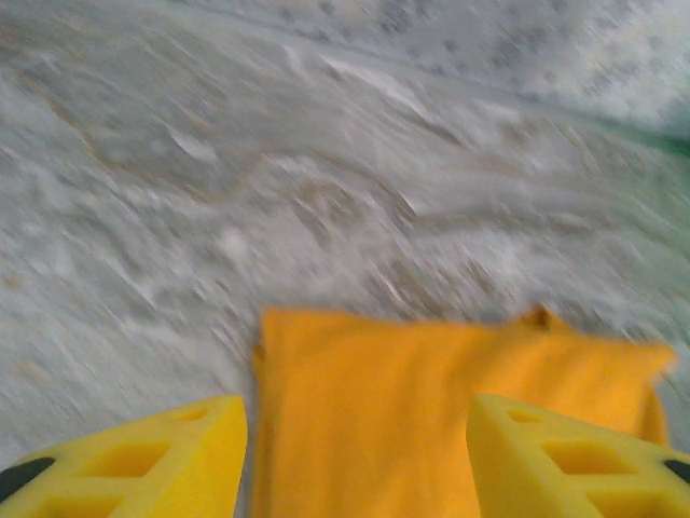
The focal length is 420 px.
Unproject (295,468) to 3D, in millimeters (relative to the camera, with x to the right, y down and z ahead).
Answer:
(-27, 104, 209)

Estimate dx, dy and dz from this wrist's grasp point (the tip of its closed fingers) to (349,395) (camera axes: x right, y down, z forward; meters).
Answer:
(-0.002, 0.038, 0.134)

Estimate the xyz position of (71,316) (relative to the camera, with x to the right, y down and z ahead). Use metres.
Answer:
(-0.141, 0.029, 0.212)

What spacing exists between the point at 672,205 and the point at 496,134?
0.228 m

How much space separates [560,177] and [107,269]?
1.224 feet

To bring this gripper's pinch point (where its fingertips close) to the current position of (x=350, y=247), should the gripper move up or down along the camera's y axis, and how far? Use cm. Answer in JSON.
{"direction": "up", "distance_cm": 4.3}

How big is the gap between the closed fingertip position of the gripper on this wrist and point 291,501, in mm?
140

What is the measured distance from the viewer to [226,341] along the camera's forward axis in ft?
0.773

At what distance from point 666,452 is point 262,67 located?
0.315m

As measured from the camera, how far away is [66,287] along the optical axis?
0.705 ft

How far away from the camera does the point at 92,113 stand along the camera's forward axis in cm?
24.8

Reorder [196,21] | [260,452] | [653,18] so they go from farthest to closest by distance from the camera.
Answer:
[653,18], [196,21], [260,452]

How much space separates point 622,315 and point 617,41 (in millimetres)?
241

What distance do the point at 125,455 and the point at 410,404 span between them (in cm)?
18.2

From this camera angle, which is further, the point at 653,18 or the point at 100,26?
the point at 653,18

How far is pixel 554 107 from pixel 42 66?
1.405ft

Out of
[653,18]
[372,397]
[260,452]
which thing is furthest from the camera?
[653,18]

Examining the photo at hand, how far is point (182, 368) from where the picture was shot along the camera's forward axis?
0.730ft

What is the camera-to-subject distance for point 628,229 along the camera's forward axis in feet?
1.320

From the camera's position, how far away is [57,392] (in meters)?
0.199

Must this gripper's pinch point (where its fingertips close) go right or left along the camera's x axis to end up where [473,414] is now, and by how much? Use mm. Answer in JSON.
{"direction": "right", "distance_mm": 25}

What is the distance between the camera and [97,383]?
0.207 metres

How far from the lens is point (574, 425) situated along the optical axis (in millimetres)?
74

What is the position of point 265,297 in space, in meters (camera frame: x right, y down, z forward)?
(-0.050, 0.022, 0.252)

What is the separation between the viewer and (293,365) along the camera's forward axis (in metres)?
0.223

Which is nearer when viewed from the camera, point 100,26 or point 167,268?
point 167,268

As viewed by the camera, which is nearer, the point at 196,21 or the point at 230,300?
the point at 230,300
